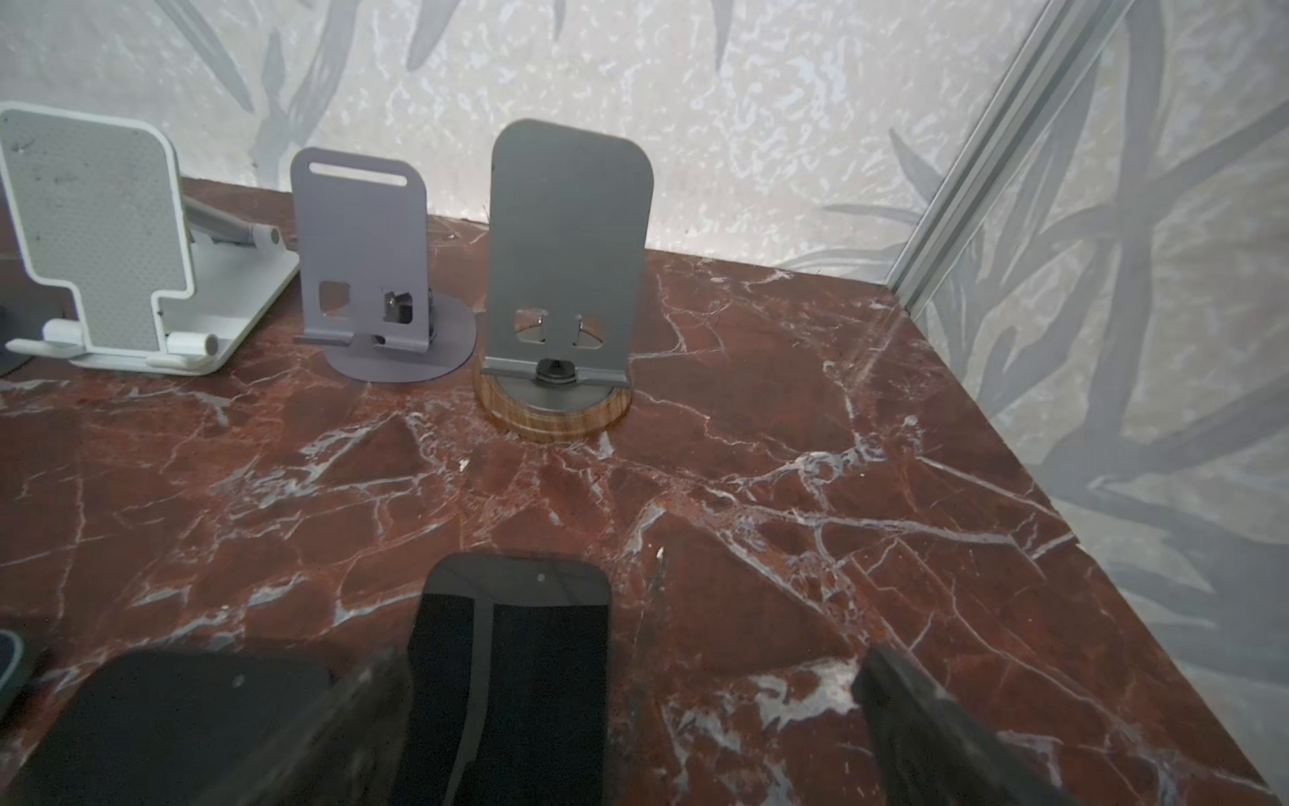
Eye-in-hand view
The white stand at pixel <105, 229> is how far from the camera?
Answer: 200 millimeters
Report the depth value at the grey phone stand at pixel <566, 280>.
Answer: 207 millimeters
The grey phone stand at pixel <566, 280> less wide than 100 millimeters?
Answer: yes
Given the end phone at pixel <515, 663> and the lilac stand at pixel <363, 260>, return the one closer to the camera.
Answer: the end phone
